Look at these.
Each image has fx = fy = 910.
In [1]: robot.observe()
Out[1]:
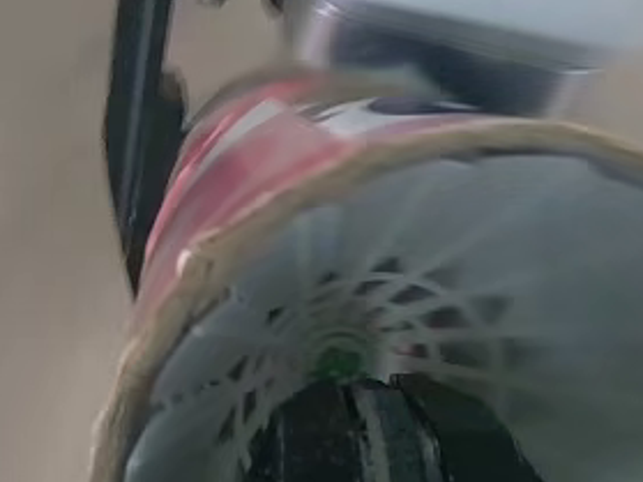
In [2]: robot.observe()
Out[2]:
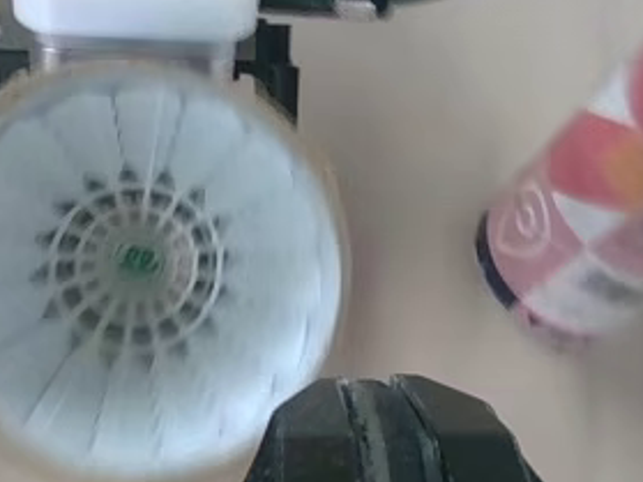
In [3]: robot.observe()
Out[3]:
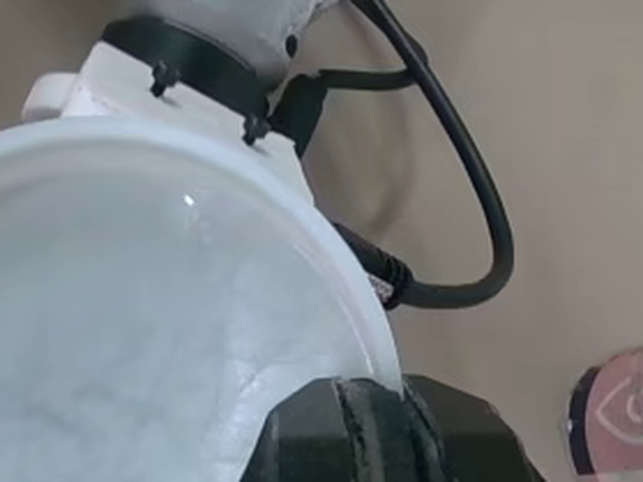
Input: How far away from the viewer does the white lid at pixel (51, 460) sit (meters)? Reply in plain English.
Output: It's 0.106 m away.
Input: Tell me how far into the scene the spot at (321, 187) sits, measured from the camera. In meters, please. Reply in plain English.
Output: About 0.298 m.
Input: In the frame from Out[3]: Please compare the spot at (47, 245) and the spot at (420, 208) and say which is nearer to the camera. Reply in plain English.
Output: That's the spot at (47, 245).
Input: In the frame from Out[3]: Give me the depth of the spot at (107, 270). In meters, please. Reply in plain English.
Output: Depth: 0.107 m.
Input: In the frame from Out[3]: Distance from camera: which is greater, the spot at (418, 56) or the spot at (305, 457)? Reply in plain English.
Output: The spot at (418, 56) is the more distant one.
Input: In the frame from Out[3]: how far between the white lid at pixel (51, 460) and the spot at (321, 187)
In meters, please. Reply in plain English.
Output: About 0.199 m apart.
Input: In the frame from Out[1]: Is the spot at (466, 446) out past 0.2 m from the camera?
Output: no
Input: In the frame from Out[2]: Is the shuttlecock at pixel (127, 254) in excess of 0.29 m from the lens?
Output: no
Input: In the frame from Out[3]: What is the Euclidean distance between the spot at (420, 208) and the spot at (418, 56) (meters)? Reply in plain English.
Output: ~0.056 m
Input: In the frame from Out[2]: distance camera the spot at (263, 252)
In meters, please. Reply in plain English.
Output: Estimated at 0.170 m.
